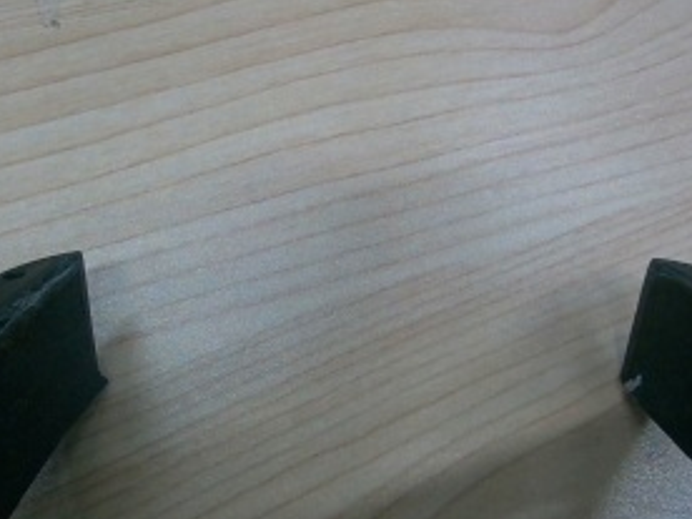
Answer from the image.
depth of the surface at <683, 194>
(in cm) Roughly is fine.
14 cm

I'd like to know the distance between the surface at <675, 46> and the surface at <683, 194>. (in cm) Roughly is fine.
5 cm

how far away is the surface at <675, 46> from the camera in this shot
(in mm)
155 mm

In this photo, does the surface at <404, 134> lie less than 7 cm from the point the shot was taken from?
No

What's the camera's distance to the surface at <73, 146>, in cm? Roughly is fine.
13 cm

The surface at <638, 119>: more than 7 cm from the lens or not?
Yes

